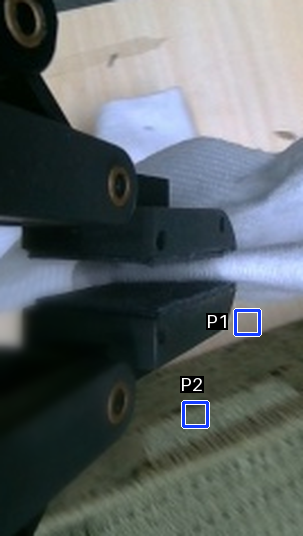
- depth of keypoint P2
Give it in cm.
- 25.4cm
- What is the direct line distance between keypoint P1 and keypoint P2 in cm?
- 9.8cm
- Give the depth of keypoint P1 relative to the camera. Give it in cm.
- 33.4cm
